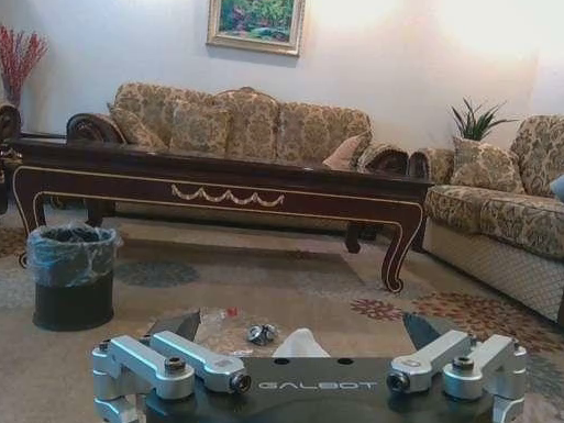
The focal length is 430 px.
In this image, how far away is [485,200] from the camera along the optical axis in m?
2.04

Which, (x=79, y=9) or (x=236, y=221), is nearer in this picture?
(x=236, y=221)

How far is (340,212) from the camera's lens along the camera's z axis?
70.91 inches

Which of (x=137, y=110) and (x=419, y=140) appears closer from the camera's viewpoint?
(x=137, y=110)

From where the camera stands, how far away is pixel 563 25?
12.075 ft

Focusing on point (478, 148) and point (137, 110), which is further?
point (137, 110)

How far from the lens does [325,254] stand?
2.47m

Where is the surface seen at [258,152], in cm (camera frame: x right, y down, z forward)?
(-17.7, -45.3, 330.9)

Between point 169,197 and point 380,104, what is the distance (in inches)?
104.94

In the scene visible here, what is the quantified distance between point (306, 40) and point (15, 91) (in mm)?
2369

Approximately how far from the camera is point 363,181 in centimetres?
178.7

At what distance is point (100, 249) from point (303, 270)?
1074 millimetres

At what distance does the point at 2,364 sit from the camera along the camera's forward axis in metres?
1.02

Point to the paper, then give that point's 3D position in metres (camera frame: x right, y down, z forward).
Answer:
(300, 344), at (0.052, 0.369, 1.184)

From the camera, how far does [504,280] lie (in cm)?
190.7

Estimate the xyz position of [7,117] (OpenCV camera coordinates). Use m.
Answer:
(-1.477, -0.508, 2.306)

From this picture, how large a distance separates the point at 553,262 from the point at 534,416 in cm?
79.1

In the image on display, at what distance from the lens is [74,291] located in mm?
1208
